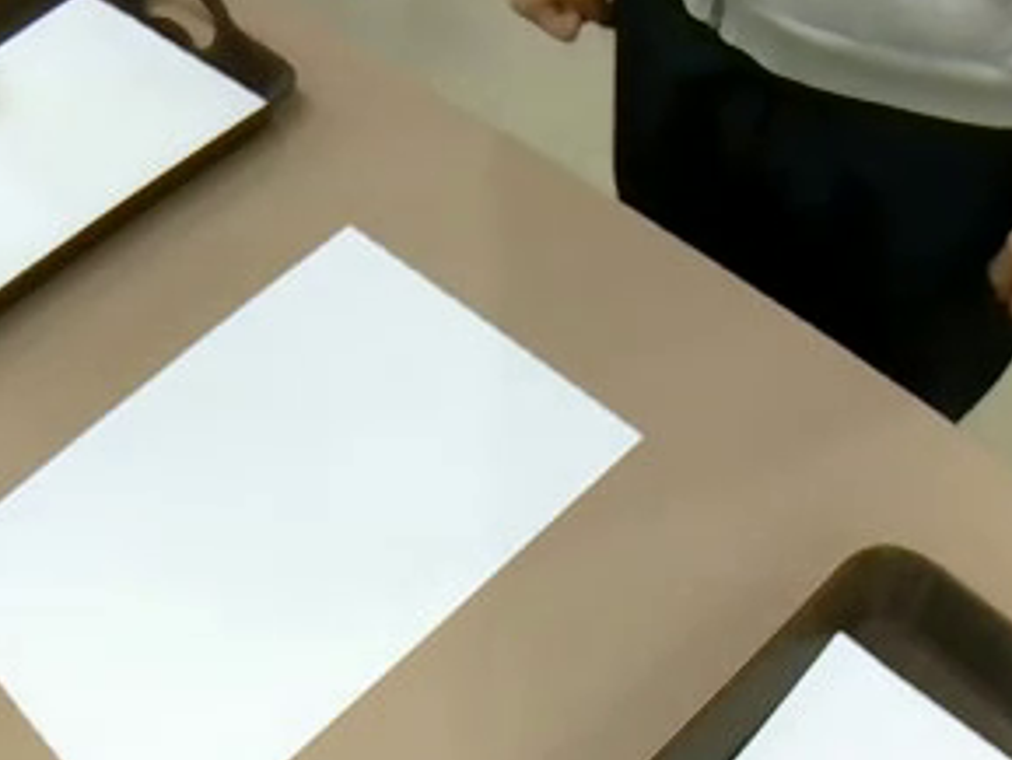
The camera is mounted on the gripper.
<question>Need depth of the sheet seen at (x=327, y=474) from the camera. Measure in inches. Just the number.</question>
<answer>23.5</answer>
